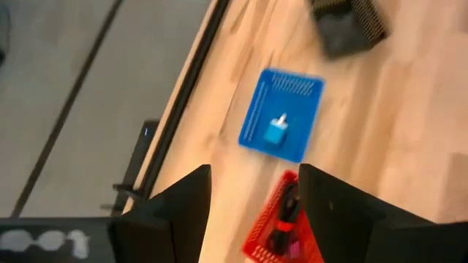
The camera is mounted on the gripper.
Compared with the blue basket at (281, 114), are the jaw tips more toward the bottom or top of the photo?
bottom
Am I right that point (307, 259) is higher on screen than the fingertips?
no
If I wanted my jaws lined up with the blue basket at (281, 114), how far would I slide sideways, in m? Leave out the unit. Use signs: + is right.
0.080
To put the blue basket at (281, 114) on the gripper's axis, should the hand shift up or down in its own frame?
down
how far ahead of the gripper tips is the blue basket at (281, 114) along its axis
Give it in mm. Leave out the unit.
358
